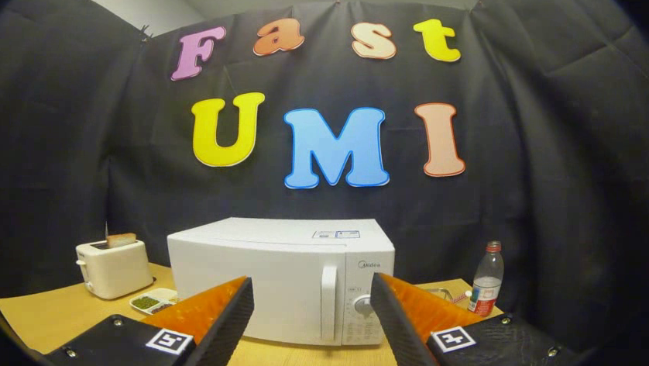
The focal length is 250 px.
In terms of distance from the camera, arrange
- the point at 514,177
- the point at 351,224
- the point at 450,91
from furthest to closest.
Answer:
the point at 450,91 → the point at 514,177 → the point at 351,224

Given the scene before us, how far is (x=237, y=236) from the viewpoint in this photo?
1.385 feet

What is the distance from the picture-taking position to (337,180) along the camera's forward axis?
782 mm

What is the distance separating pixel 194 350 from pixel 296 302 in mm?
315

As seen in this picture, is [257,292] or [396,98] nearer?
[257,292]

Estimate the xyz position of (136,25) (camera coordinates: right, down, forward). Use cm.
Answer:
(-109.4, -106.1, 88.3)

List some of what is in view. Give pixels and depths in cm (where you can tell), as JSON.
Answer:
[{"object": "cream toaster", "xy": [113, 267], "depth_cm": 42.3}, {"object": "red cap", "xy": [494, 246], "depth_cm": 36.8}, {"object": "round dial", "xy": [363, 305]}, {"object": "light wooden table", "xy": [43, 323]}, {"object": "boxy white microwave oven", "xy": [280, 280], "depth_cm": 34.6}, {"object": "tall white door handle", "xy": [327, 302], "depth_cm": 32.5}]

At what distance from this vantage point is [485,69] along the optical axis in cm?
75.7

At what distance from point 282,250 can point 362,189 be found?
0.47 metres

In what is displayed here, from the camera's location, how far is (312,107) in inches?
32.40

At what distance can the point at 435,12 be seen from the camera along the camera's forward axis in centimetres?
85.8

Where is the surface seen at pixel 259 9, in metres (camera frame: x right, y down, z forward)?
(-0.309, -0.982, 0.944)

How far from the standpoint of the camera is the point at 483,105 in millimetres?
754

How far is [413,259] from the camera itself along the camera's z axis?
728 millimetres

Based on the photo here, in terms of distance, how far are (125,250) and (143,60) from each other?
3.673 feet

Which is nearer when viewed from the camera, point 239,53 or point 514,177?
point 514,177

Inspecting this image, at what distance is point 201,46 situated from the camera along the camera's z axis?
91.3 centimetres

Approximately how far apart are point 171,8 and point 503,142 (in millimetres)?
2757
